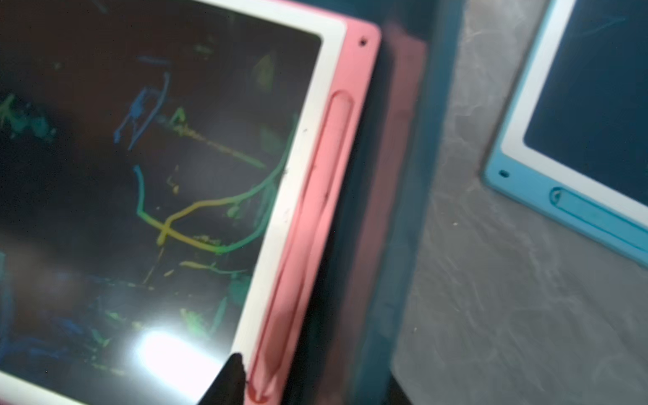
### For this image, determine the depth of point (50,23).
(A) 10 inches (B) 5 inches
B

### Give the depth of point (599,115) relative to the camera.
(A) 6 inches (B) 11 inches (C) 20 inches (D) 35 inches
A

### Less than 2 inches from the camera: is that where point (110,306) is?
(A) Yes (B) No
B

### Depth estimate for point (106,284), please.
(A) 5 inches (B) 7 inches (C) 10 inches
A

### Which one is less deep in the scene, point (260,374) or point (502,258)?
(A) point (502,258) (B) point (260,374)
B

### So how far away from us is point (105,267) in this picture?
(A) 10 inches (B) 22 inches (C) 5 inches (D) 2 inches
C

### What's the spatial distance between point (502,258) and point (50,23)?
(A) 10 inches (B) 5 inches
A

